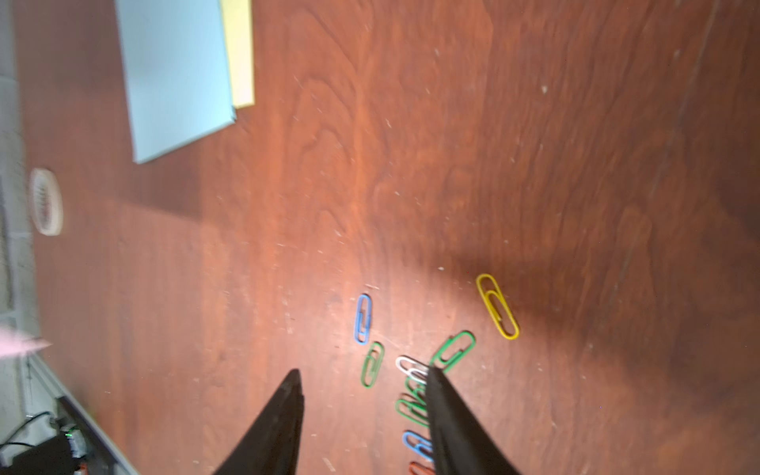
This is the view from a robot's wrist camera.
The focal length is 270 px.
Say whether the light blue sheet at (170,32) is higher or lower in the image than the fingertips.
Higher.

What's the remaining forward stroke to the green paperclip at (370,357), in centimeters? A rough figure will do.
4 cm.

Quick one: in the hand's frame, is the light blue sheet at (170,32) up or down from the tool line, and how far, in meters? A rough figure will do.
Up 0.13 m.

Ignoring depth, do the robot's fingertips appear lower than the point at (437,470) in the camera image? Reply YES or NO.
NO.

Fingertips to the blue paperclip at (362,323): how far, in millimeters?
59 mm.

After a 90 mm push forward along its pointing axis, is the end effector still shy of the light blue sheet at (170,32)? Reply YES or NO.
YES.

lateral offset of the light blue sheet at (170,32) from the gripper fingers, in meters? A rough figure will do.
Left 0.16 m.

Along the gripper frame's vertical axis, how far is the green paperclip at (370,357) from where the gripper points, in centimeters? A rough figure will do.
Down 4 cm.

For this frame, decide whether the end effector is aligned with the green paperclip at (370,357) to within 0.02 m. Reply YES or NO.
NO.

